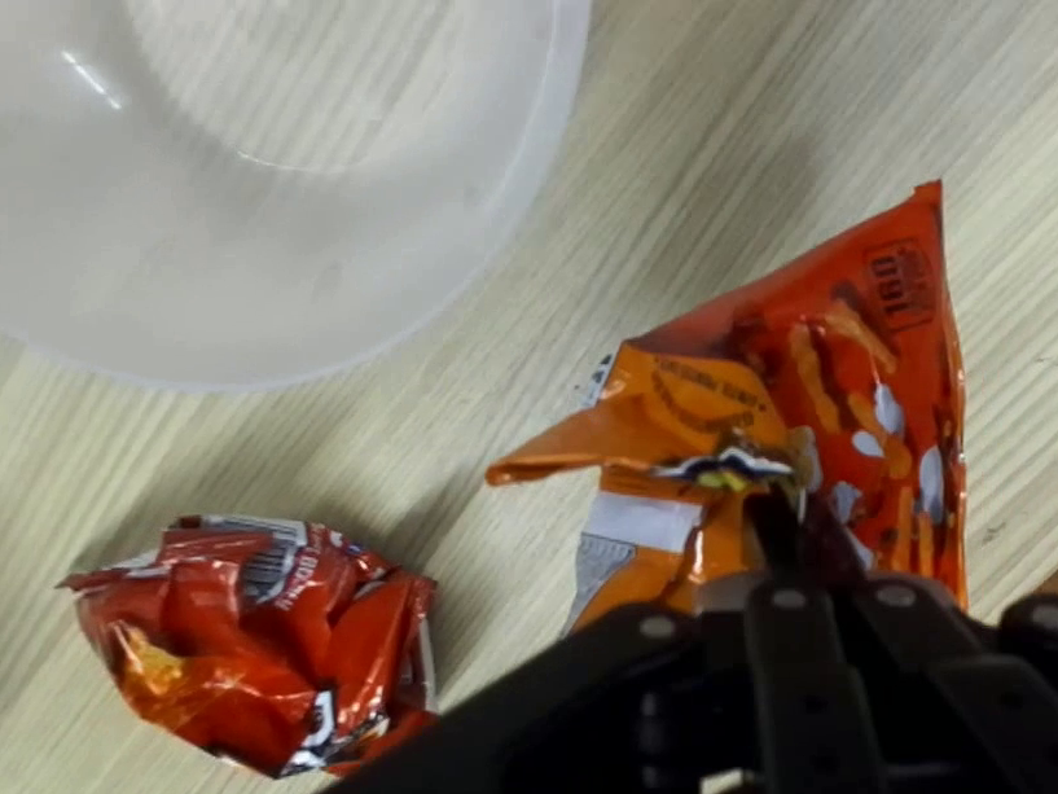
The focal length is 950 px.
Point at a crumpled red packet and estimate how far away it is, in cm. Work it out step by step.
Position in the image: (253, 641)
Endpoints: (93, 645), (431, 649)
Span in the image = √((431 − 93)² + (649 − 645)²) = 338 px
Physical span ≈ 10.9 cm
Distance = focal length × physical span ÷ span in the image = 950 × 10.9 ÷ 338 = 30.6 cm
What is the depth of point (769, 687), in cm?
9.8
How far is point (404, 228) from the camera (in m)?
0.296
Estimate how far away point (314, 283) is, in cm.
29.0
